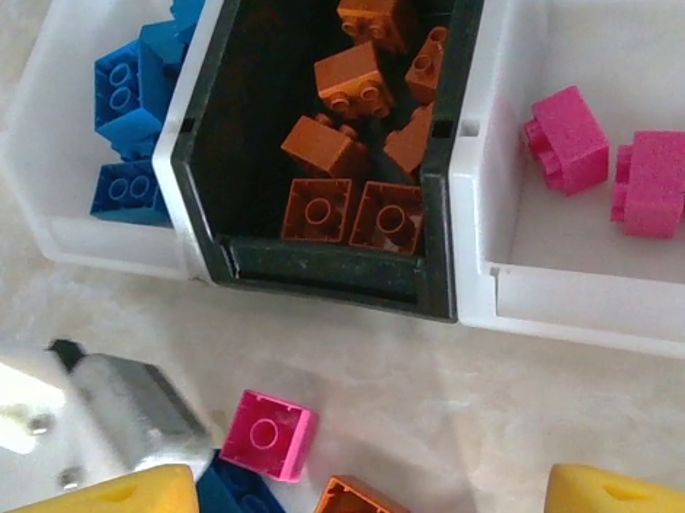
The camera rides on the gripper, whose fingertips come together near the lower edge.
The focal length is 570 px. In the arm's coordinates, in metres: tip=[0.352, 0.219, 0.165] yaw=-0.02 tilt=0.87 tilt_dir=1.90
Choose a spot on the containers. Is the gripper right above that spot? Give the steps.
Containers: pixel (341, 279)
Where the gripper would land: (517, 487)
Error right in the picture ≈ -0.060 m
Error up in the picture ≈ 0.084 m
Picture right, in the arm's axes = (cos(yaw), sin(yaw)) = (cos(-0.02), sin(-0.02)) = (1.000, -0.020)
Picture up, in the arm's axes = (-sin(yaw), cos(yaw)) = (0.020, 1.000)
Move = error right * picture right + error up * picture up = -0.060 * (1.000, -0.020) + 0.084 * (0.020, 1.000) = (-0.058, 0.085) m
Target = tip + move = (0.352, 0.219) + (-0.058, 0.085) = (0.294, 0.304) m
Length of the move = sqrt((-0.058)^2 + 0.085^2) = 0.103 m
Lined up (within 0.02 m)? 0.103 >= 0.02, so no
